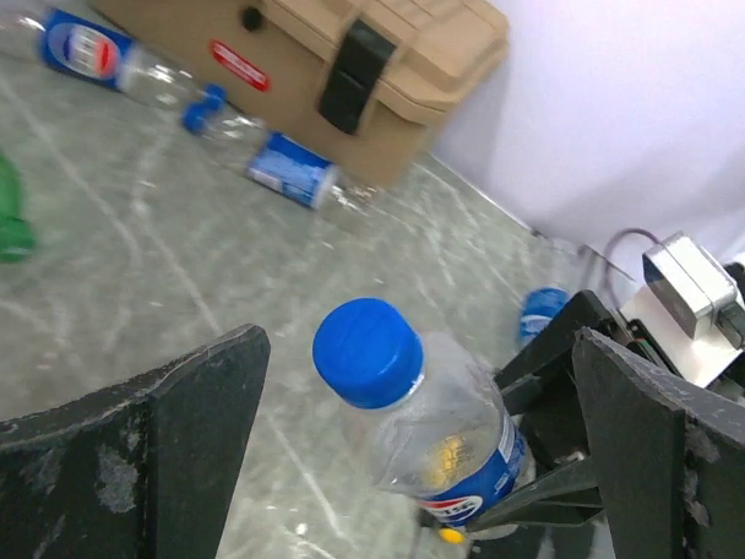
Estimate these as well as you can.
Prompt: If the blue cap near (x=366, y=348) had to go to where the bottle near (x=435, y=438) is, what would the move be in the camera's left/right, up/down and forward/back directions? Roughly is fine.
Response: right 19 mm, down 37 mm, forward 35 mm

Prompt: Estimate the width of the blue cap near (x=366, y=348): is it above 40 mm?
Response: no

